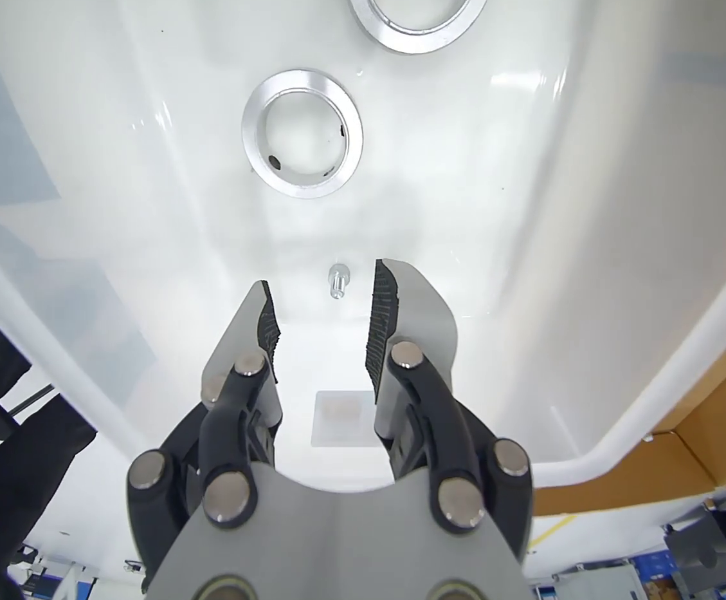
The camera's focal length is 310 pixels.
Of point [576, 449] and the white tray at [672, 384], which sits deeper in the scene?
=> point [576, 449]
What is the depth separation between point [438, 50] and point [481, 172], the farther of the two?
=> 32 millimeters
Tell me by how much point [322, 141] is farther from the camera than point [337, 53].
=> 20 millimeters
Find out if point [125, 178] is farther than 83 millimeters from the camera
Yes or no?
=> yes
